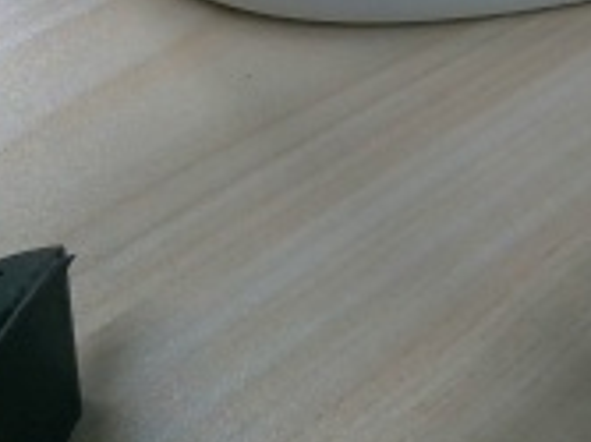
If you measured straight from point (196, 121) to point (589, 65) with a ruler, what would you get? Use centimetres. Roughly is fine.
7
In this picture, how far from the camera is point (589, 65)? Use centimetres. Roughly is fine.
14
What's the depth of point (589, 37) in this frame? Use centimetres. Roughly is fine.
14
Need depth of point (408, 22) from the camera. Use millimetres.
144
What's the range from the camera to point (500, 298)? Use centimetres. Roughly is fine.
12
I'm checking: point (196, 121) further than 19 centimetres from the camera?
No.
